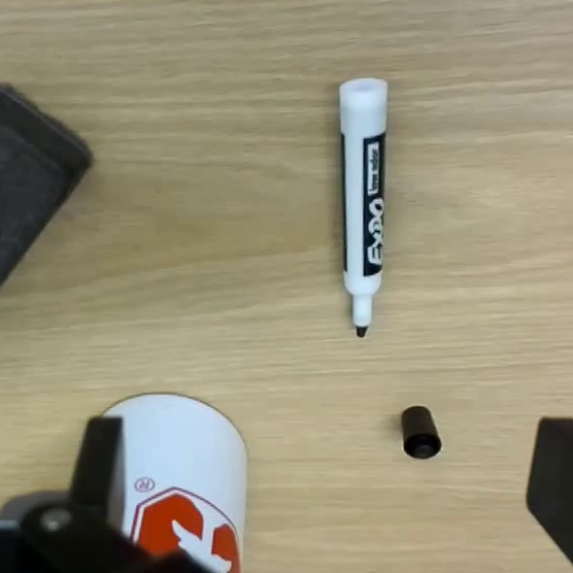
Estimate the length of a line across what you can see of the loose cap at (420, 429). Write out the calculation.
Physical size ≈ 2.7 cm
Opposite edges: (417, 406), (424, 458)
Size in the image = √((424 - 417)² + (458 - 406)²) = 52 px
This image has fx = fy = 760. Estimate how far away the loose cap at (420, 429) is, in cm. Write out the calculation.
Depth = focal length × physical size / size in the image = 760 × 2.7 / 52 = 39.5 cm
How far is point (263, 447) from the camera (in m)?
0.418
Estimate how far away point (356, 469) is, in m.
0.420
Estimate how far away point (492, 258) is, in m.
0.340
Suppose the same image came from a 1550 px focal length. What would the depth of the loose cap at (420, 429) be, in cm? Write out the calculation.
Depth = focal length × physical size / size in the image = 1550 × 2.7 / 52 = 80.5 cm
